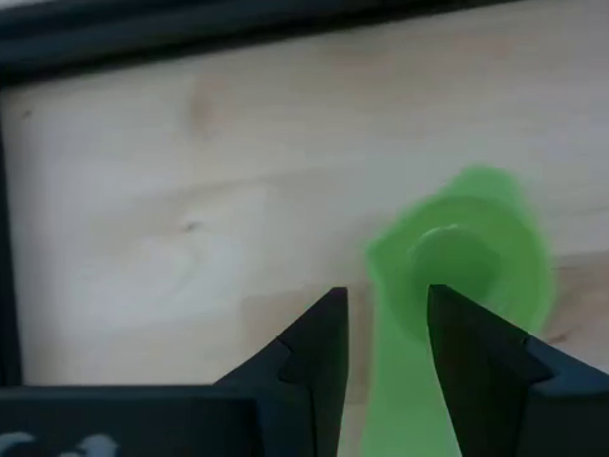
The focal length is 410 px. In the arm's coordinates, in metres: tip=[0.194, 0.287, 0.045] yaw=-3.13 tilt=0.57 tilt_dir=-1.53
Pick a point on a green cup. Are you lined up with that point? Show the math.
Green cup: pixel (462, 243)
Where the gripper would land: (380, 309)
Error right in the image ≈ 0.029 m
Error up in the image ≈ 0.023 m
Image right, in the arm's axes = (cos(yaw), sin(yaw)) = (cos(-3.13), sin(-3.13)) = (-1.000, -0.012)
Image up, in the arm's axes = (-sin(yaw), cos(yaw)) = (0.012, -1.000)
Move = error right * image right + error up * image up = 0.029 * (-1.000, -0.012) + 0.023 * (0.012, -1.000) = (-0.029, -0.023) m
Target = tip + move = (0.194, 0.287) + (-0.029, -0.023) = (0.165, 0.264) m
Length of the move = sqrt((-0.029)^2 + (-0.023)^2) = 0.037 m
Lined up (within 0.02 m)? 0.037 >= 0.02, so no
